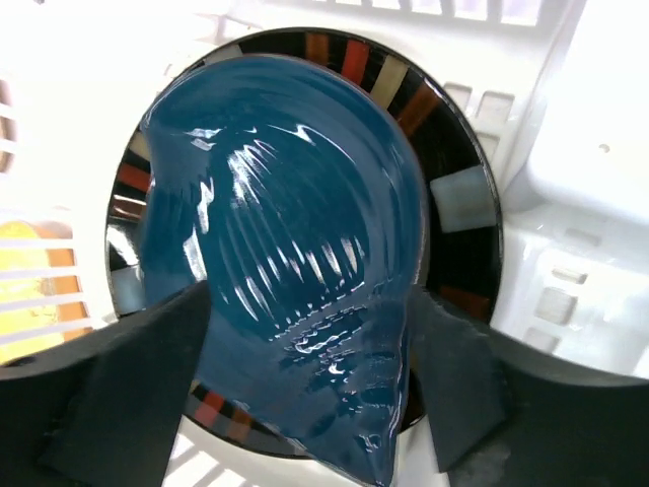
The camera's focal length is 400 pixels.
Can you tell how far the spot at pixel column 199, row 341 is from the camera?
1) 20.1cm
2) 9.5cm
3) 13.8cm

3

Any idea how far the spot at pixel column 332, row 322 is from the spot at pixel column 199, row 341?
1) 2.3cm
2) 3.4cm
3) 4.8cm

3

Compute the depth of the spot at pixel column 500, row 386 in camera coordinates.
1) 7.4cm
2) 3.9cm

1

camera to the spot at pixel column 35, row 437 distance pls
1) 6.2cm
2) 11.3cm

1

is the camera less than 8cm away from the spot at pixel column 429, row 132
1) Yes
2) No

2

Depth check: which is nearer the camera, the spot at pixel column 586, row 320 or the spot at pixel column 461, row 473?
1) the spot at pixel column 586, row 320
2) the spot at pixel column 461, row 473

2

